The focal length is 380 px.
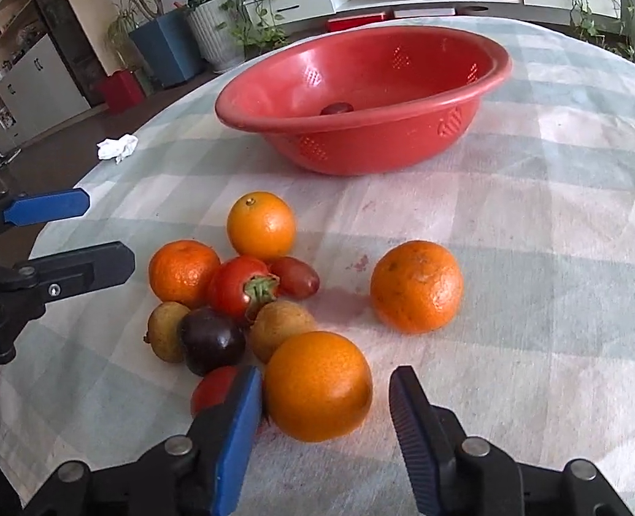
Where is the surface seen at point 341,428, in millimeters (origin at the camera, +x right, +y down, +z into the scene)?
(8, 54, 111)

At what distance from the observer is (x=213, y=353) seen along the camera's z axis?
14.8cm

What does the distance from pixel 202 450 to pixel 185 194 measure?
0.780ft

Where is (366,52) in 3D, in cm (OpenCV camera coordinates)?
(4.2, -18.0, 29.3)

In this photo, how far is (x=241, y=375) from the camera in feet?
0.355

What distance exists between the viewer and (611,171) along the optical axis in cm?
17.8

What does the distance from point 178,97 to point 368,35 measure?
2272 mm

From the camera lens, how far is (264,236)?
183mm

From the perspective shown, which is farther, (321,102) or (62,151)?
(62,151)

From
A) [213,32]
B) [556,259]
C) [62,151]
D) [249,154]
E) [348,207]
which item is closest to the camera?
[556,259]

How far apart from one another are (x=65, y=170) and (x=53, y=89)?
5.038 ft

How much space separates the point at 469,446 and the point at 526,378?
6.8cm

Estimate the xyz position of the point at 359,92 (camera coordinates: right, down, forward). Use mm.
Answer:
(36, -145, 306)

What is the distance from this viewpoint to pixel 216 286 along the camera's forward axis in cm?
16.7

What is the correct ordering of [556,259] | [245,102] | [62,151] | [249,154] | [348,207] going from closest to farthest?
1. [556,259]
2. [348,207]
3. [245,102]
4. [249,154]
5. [62,151]

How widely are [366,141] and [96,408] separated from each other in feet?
0.657

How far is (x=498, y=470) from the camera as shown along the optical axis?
0.064 m

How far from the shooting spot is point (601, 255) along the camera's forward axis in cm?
14.6

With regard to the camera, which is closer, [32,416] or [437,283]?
[437,283]

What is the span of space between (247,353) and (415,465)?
0.099 metres

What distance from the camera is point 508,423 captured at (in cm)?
11.4

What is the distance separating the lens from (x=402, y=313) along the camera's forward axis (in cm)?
13.6
